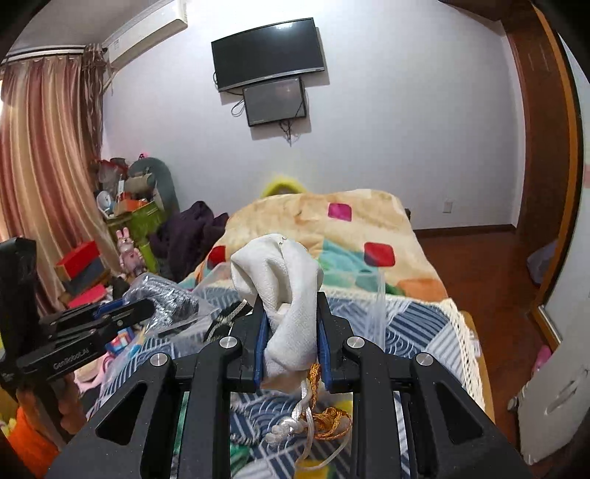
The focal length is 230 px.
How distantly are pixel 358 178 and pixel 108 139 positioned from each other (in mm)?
2317

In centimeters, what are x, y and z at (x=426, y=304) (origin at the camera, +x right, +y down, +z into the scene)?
(21.0, 9.1, 29.4)

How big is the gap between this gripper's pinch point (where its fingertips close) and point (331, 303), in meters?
0.228

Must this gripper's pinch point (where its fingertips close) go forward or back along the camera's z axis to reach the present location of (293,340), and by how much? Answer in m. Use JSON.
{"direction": "back", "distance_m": 0.039}

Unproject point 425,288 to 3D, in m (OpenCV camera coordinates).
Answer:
(0.302, 0.096, 0.433)

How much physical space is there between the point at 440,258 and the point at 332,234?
3.807ft

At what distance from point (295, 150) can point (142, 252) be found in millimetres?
1134

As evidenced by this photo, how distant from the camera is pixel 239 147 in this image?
1.487 meters

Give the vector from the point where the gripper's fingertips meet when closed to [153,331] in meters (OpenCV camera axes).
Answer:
(-0.119, 0.040, 0.035)

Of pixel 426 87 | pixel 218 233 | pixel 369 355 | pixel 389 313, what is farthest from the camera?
pixel 426 87

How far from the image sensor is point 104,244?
1366mm

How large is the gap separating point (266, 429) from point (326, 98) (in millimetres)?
1579

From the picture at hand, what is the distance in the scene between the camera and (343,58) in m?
1.080

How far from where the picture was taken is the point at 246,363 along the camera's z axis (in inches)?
2.83

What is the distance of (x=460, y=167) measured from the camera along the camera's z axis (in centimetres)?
127.7

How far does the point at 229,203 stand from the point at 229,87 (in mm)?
879

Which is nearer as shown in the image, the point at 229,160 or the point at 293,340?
the point at 293,340

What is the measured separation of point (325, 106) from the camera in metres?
1.271

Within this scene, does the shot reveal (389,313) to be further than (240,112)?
No

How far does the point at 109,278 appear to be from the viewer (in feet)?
3.222

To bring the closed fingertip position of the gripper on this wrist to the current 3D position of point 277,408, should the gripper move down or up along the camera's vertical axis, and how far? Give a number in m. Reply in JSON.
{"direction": "down", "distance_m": 0.143}

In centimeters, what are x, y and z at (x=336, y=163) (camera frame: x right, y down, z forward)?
(32.5, -55.2, 145.0)

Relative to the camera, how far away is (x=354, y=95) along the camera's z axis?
1204mm

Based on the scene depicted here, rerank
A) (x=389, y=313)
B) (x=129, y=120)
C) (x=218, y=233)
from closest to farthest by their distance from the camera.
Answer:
1. (x=389, y=313)
2. (x=218, y=233)
3. (x=129, y=120)

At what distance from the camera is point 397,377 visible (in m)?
0.064

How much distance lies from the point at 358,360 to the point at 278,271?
2.29 inches

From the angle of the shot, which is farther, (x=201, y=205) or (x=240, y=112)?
(x=240, y=112)
